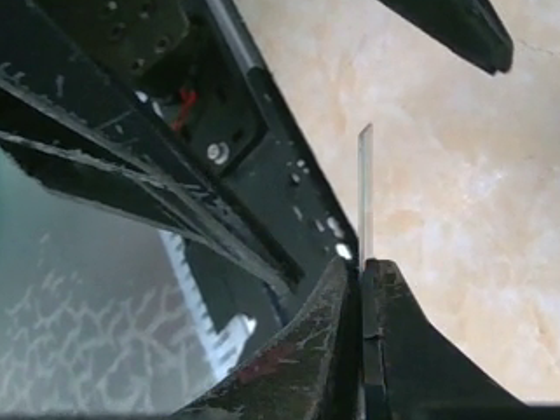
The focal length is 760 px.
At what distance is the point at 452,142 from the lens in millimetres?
384

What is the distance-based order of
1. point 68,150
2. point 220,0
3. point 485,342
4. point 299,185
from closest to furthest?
point 68,150 < point 485,342 < point 299,185 < point 220,0

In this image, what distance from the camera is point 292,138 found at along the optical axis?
468mm

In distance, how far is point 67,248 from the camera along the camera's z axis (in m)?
0.621

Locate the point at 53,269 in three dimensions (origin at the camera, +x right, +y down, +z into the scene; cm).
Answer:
(-17.6, 4.6, 63.1)

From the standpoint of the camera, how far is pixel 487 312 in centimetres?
36.1

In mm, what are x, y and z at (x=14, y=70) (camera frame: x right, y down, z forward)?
(-49, -26, 148)

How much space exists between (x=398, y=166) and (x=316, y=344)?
0.318 meters

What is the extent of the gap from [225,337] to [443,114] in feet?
0.646

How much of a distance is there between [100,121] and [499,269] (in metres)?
0.253

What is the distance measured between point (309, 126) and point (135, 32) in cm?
25.9

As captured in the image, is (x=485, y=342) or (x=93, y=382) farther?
(x=93, y=382)

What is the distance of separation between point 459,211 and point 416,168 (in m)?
0.037

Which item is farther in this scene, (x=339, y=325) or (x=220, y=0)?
(x=220, y=0)

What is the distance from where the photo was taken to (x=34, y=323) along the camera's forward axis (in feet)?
2.112

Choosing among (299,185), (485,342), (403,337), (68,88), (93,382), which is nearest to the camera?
(403,337)

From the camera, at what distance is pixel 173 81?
51.8 cm

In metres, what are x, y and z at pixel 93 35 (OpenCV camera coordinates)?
(-0.047, -0.045, 0.198)

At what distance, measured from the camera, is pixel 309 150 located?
463 millimetres

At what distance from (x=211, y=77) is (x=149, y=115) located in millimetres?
358

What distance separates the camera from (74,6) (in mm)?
189

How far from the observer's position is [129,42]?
0.207m

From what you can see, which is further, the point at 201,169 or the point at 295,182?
the point at 295,182
